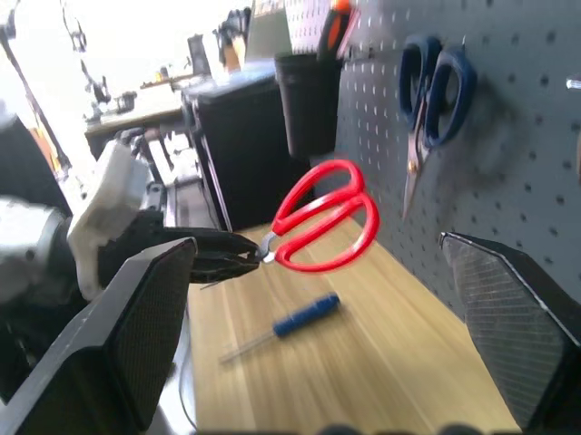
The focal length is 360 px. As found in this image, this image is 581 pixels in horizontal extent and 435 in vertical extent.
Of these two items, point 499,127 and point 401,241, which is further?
point 401,241

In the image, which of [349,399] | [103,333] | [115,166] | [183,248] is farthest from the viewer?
[349,399]

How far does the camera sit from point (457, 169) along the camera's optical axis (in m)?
0.314

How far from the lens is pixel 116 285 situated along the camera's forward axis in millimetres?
73

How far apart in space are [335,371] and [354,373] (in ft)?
0.064

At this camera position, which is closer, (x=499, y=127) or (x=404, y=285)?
(x=499, y=127)

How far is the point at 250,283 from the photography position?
0.525 meters

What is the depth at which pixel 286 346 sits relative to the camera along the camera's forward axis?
0.401 metres

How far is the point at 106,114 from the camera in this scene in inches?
50.37

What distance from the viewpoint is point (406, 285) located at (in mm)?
448

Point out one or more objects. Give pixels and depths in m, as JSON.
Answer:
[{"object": "blue-handled screwdriver", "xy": [305, 317], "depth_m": 0.415}]

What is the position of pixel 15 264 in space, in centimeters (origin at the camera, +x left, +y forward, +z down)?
(19.1, 25.0, 3.3)

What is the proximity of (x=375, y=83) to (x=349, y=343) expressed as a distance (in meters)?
0.293

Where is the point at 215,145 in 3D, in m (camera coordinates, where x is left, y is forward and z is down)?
(0.166, 0.850, -0.170)

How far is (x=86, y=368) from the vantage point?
5.8 cm

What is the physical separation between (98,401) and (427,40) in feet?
0.984

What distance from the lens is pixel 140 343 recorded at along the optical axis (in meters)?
0.069
